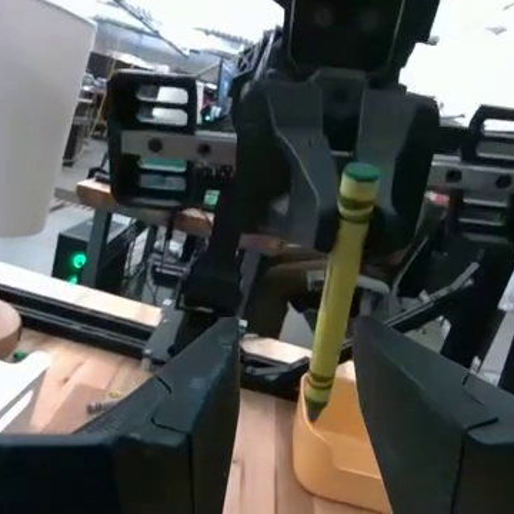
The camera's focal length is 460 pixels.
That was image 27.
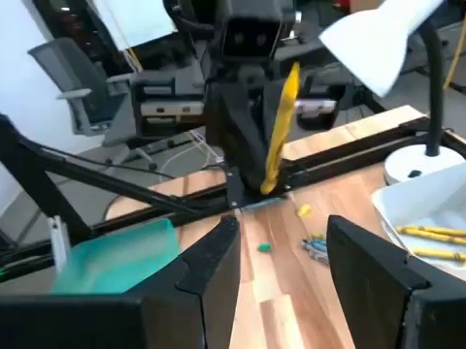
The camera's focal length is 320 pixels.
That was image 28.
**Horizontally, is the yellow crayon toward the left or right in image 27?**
Right

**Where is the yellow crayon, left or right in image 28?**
Right

